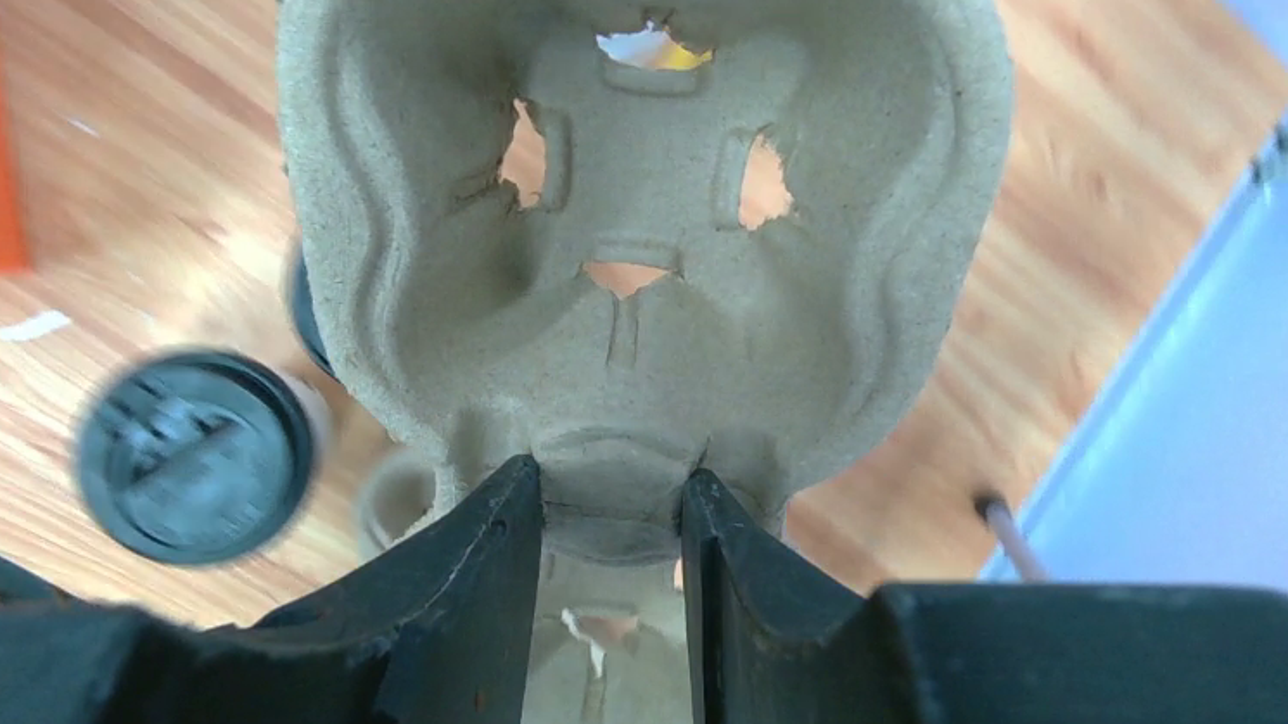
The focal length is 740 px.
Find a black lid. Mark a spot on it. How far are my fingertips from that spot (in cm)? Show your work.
Where the fingertips would meet: at (611, 476), depth ~ 14.9 cm
Black lid: at (197, 450), depth ~ 29.2 cm
Forward = object depth - fingertip depth = 29.2 - 14.9 = 14.3 cm
Right of the fingertips ~ -16.9 cm
Down from the fingertips ~ 0.7 cm
Straight-line distance = sqrt(forward**2 + right**2 + down**2) = sqrt(14.3**2 + (-16.9)**2 + 0.7**2) = 22.1 cm
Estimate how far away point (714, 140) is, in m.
0.144
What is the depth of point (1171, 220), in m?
0.502
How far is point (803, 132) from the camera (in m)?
0.132
